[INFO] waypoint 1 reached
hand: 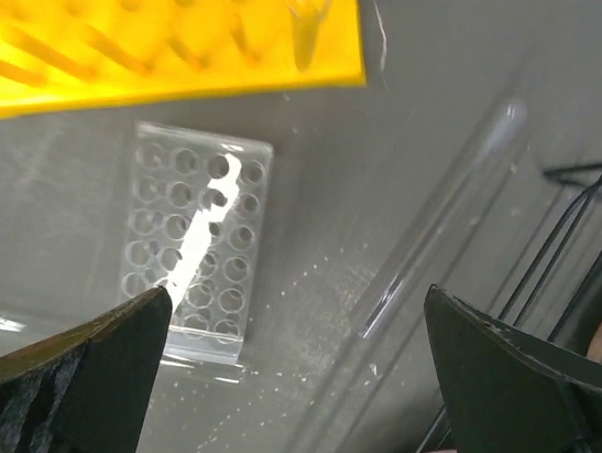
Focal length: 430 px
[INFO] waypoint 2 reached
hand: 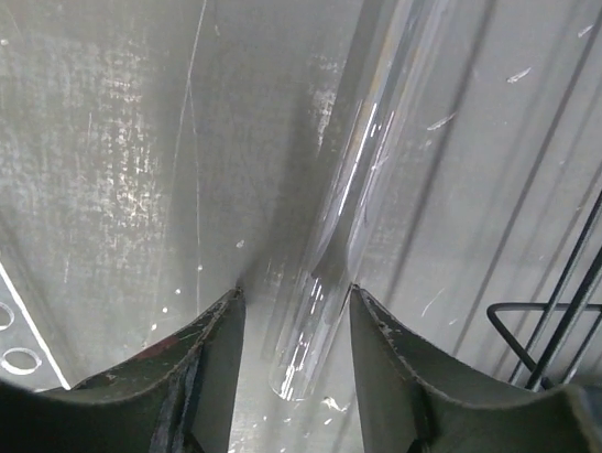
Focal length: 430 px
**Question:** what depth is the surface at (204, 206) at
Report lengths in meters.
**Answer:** Around 0.135 m

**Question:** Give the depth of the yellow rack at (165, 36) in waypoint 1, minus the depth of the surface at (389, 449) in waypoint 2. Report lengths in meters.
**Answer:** 0.180 m

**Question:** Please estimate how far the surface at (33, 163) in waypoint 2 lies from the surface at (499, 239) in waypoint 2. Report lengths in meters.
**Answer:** Around 0.155 m

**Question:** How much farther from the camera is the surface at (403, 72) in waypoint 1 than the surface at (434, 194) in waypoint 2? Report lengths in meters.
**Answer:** 0.128 m

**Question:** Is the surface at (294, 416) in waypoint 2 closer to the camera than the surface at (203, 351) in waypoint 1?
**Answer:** Yep

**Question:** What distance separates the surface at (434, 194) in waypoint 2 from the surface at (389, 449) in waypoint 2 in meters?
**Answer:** Around 0.091 m

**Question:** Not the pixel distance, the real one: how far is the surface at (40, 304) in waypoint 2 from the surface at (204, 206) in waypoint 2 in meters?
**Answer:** Around 0.063 m

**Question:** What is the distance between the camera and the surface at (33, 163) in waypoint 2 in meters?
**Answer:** Around 0.121 m

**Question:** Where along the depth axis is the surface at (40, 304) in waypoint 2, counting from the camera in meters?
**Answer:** Around 0.139 m

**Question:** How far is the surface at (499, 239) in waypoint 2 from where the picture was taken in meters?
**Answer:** Around 0.159 m

